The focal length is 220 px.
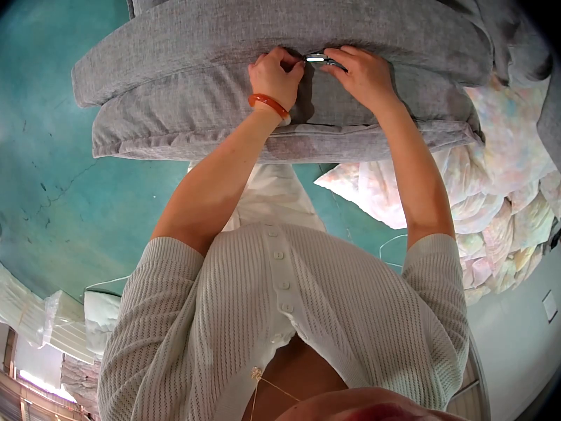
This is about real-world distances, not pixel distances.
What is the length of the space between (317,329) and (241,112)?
31.9 centimetres

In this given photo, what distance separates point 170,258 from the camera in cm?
20.0

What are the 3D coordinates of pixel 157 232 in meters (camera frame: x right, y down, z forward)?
(-0.143, 0.025, 0.221)

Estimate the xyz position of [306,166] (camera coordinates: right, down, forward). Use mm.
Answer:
(151, -256, 1243)

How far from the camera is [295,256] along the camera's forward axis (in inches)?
9.01

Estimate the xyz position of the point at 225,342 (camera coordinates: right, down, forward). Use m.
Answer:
(-0.044, 0.108, 0.149)

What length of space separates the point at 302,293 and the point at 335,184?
3.815ft

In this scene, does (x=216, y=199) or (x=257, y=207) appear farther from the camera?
(x=257, y=207)

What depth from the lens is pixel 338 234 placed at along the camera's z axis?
5.731ft

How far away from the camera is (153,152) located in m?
0.39

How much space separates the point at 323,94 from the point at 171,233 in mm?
293

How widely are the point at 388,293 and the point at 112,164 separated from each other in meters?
1.47

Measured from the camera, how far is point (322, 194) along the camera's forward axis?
142.1 cm

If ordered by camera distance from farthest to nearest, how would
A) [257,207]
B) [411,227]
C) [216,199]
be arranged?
[257,207] > [411,227] > [216,199]

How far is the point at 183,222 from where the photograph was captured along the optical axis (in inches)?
9.03

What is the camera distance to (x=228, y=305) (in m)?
0.17

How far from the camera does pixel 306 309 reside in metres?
0.18

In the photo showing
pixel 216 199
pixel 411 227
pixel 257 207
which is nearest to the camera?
pixel 216 199

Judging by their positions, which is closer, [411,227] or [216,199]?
[216,199]

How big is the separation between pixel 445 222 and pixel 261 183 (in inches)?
15.78

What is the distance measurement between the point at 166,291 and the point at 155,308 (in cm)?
2.1

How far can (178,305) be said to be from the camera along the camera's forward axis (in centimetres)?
17.2
